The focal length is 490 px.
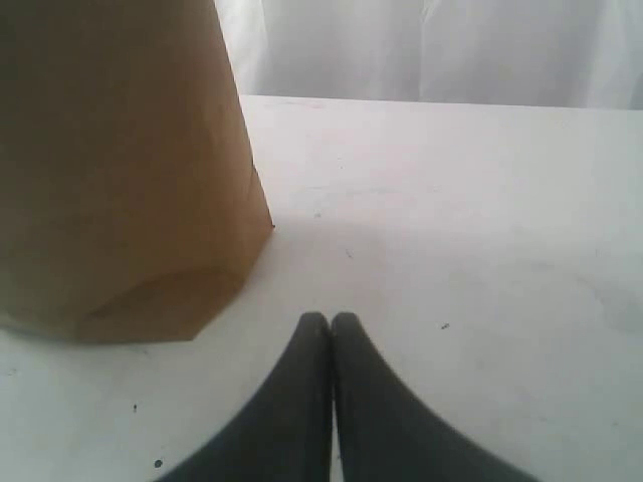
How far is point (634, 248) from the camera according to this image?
16.08 inches

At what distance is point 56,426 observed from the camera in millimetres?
289

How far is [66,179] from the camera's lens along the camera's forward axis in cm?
24.2

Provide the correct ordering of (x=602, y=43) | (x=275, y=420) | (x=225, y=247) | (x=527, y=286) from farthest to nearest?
1. (x=602, y=43)
2. (x=527, y=286)
3. (x=225, y=247)
4. (x=275, y=420)

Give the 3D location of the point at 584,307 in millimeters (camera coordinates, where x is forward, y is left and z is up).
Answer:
(355, -188, -62)

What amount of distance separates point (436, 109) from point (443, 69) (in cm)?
8.6

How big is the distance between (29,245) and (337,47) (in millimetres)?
602

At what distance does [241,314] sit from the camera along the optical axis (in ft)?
1.19

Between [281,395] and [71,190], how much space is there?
206 mm

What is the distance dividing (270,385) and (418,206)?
40.7 centimetres

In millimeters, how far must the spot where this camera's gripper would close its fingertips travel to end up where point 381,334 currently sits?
229

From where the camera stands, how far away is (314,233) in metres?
0.45

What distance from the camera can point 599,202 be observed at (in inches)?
18.43

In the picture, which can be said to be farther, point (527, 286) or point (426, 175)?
point (426, 175)

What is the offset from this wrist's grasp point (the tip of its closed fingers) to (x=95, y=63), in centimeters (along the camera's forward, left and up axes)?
(10.3, 10.2, 10.3)

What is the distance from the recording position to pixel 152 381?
0.31 meters

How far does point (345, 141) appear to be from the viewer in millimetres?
612

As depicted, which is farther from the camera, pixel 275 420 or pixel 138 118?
pixel 138 118

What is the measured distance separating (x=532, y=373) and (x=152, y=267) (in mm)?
243

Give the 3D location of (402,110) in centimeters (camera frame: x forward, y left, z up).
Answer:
(68.4, -11.3, 15.1)

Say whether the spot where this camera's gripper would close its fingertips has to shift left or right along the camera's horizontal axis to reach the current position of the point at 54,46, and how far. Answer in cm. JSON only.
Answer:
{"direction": "left", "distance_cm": 11.3}

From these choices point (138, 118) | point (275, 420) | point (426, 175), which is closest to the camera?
point (275, 420)

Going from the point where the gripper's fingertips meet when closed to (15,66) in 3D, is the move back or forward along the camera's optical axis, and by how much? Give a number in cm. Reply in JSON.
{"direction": "forward", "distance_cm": 8.6}

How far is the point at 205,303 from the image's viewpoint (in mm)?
338

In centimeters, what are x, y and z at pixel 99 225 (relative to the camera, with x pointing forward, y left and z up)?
(26.4, 11.7, -0.3)

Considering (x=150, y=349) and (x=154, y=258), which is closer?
(x=154, y=258)

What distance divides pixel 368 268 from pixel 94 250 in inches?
8.23
